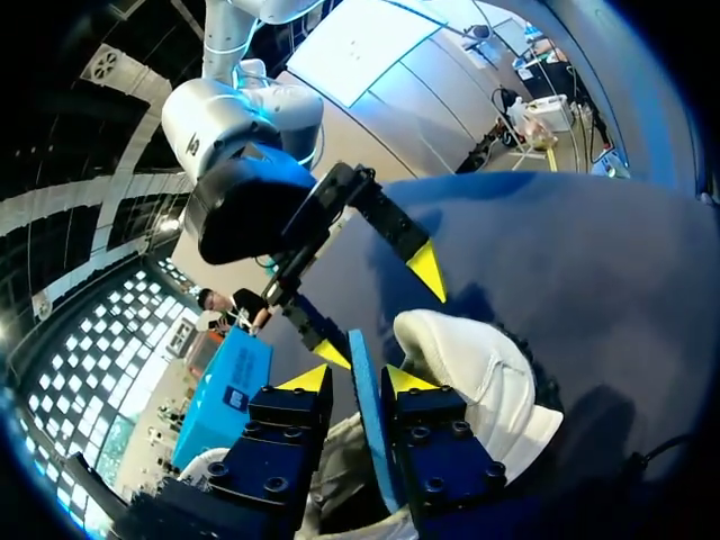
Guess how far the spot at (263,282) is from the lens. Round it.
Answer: 2.42 m.
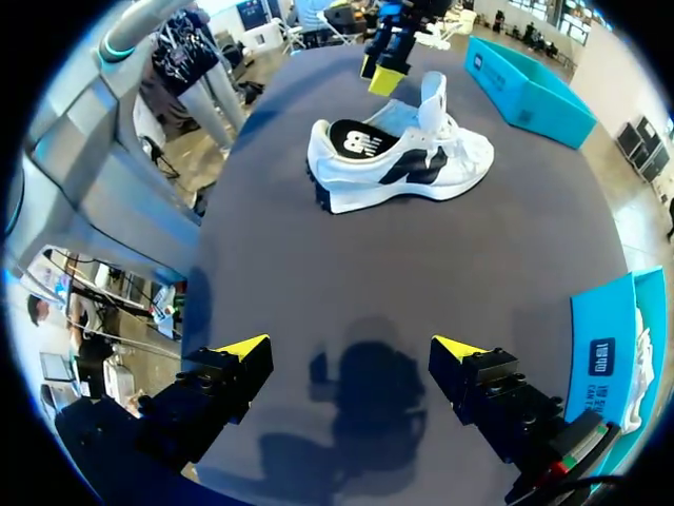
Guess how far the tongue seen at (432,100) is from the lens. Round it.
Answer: 0.17 m.
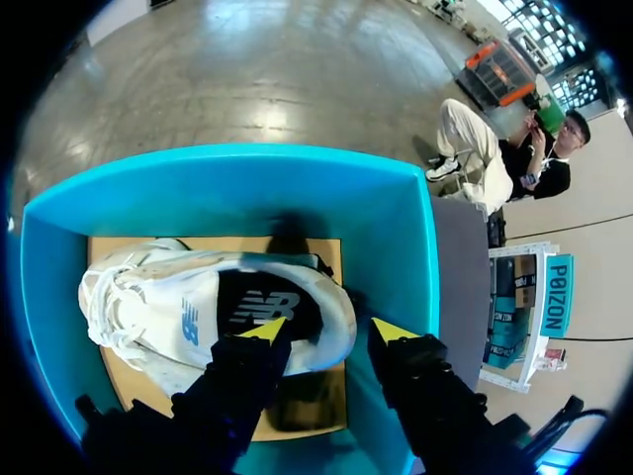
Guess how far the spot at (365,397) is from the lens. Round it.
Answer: 0.17 m.
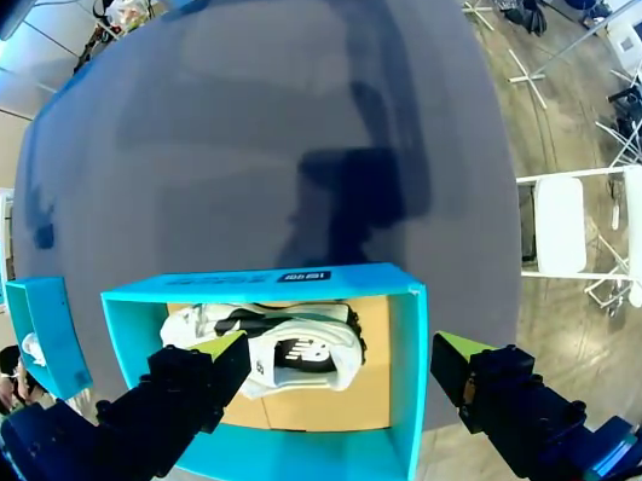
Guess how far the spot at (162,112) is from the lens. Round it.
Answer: 0.36 m.
